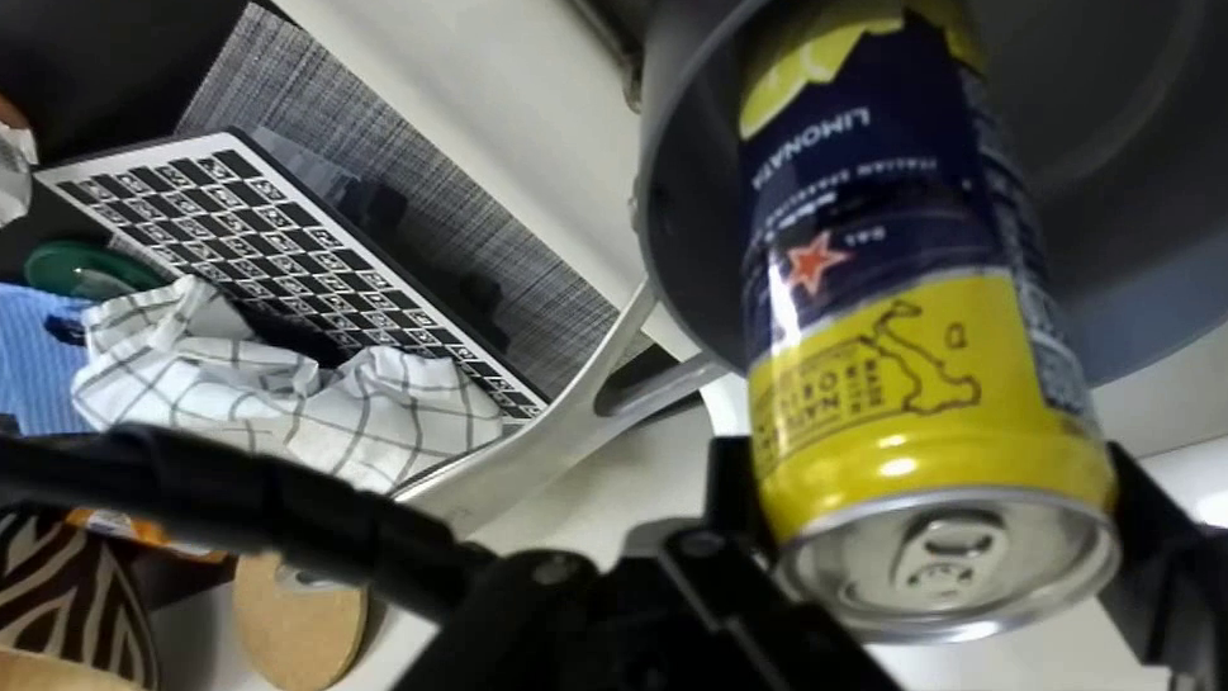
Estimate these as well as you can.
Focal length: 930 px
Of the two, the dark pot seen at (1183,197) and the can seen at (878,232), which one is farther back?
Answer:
the dark pot
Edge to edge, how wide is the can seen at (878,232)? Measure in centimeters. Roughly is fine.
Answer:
about 5 cm
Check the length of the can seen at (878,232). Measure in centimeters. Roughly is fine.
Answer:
about 12 cm
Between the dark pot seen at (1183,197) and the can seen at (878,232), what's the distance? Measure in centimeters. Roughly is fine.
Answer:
about 15 cm
